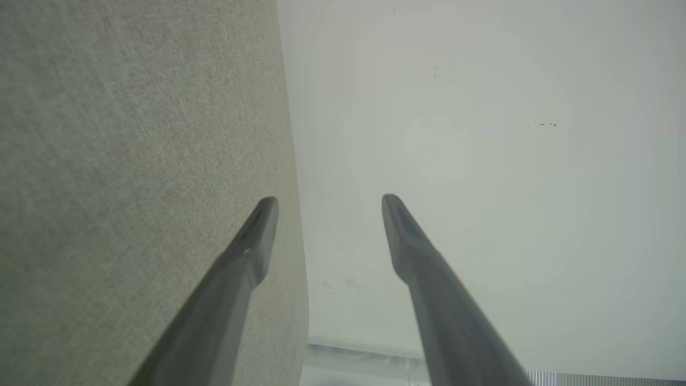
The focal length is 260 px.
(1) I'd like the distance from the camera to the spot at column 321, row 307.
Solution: Around 40.3 inches.
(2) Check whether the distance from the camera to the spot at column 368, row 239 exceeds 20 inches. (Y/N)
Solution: Y.
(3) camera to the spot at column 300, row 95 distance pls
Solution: Around 22.4 inches.
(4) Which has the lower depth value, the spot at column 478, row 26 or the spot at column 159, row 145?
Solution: The spot at column 159, row 145.
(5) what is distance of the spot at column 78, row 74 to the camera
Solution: Around 3.6 inches.
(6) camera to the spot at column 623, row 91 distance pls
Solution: Around 18.4 inches.
